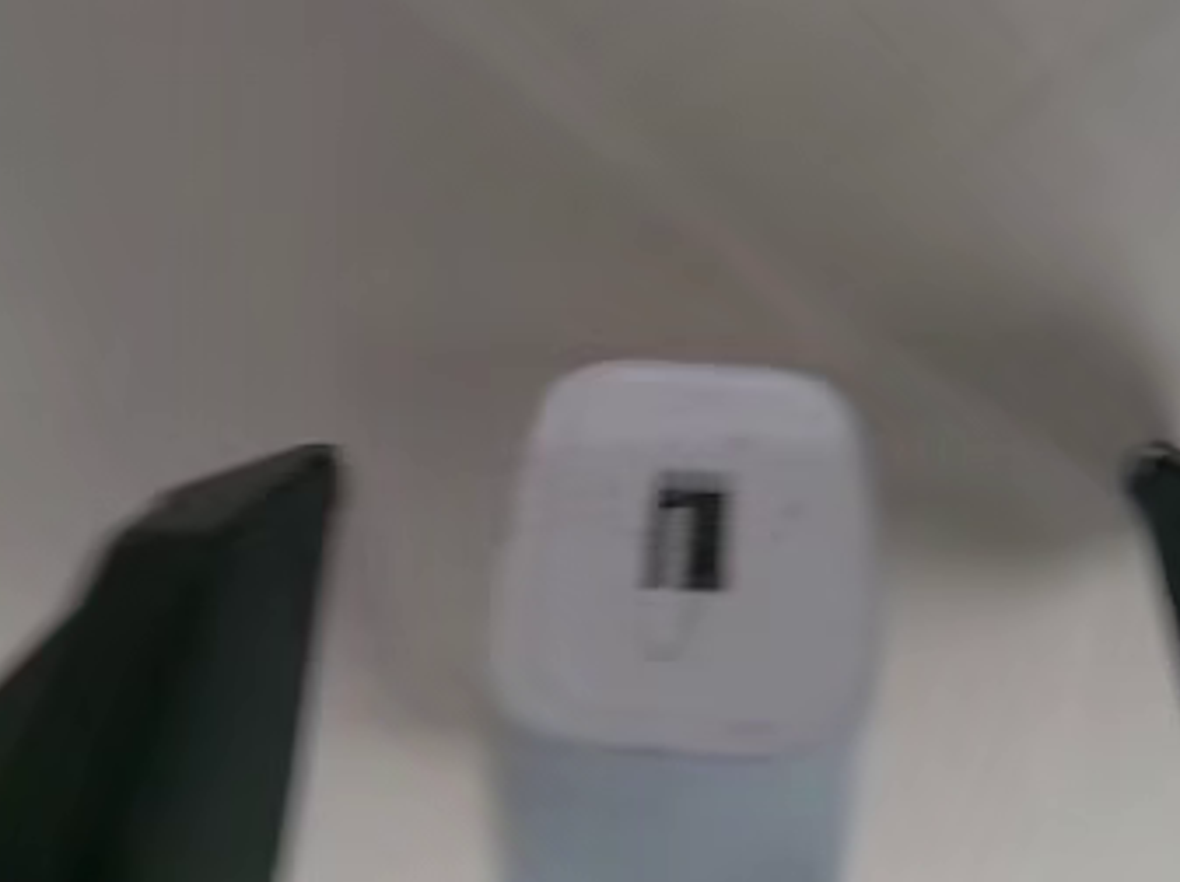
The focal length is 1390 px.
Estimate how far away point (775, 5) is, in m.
0.088
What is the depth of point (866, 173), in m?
0.094
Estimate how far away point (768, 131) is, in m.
0.093
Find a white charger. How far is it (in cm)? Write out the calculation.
Position in the image: (684, 600)
Endpoints: (498, 761), (847, 786)
Apparent size = sqrt((847 - 498)^2 + (786 - 761)^2) = 350 px
Actual size ≈ 2.1 cm
Distance = focal length * actual size / apparent size = 1390 * 2.1 / 350 = 8.3 cm
